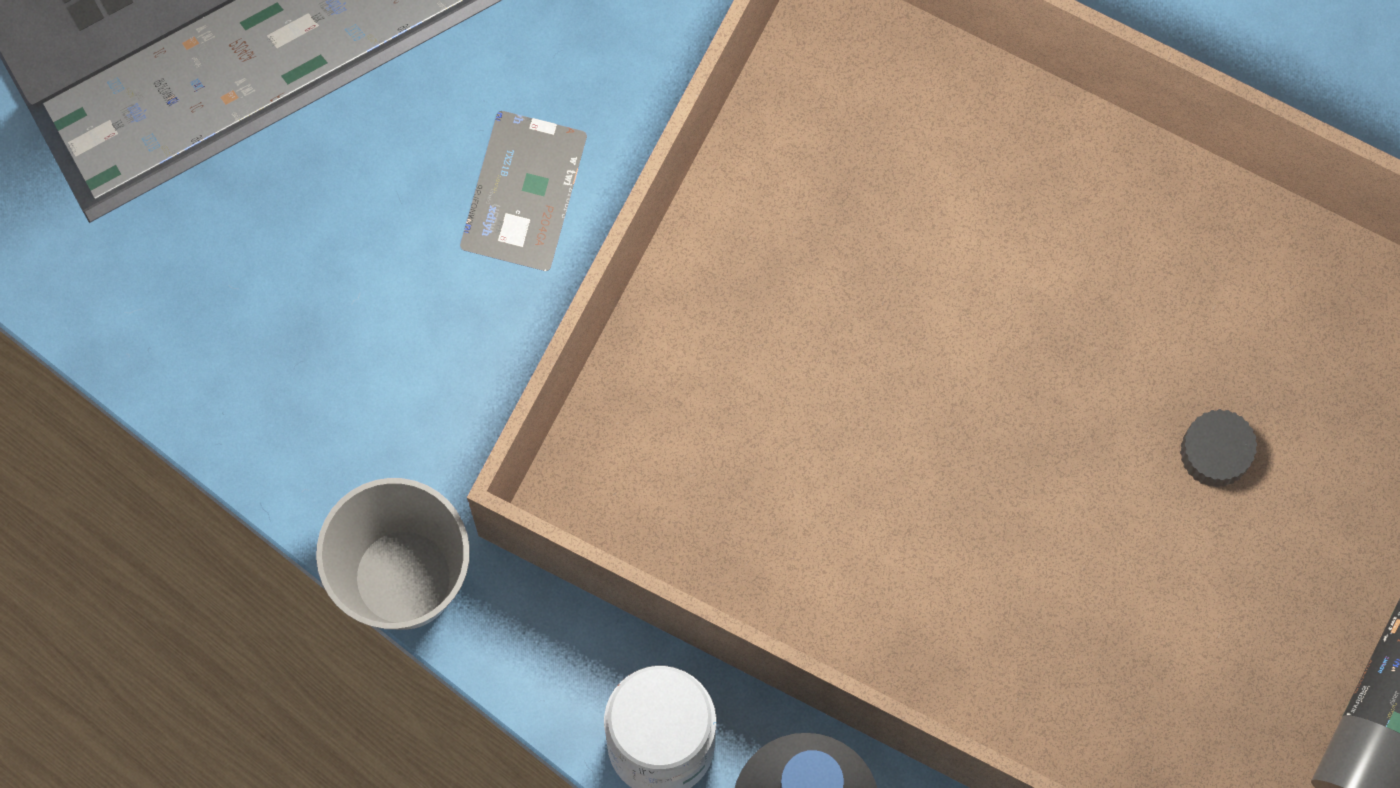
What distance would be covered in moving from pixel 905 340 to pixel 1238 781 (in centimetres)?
31.2

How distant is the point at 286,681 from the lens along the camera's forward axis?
3211 mm

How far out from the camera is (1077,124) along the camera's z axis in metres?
2.330

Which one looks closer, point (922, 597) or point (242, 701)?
point (922, 597)

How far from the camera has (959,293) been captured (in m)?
2.309

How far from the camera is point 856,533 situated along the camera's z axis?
89.76 inches

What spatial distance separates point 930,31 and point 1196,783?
460mm

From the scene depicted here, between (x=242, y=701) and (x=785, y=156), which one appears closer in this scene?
(x=785, y=156)

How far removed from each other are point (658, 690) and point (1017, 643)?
235mm

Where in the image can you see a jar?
(660, 729)

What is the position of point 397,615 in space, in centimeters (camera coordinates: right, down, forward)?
(-17.0, 12.5, 226.9)

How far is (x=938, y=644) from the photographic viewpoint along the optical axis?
226.7cm

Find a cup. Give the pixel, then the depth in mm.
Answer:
[393, 553], 2276 mm

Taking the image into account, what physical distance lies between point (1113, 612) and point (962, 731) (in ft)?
0.358

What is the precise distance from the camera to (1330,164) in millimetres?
2244

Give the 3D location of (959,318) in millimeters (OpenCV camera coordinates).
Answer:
(148, -43, 2306)

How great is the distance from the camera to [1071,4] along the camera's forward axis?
2223 mm

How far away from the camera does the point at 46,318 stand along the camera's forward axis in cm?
230.8
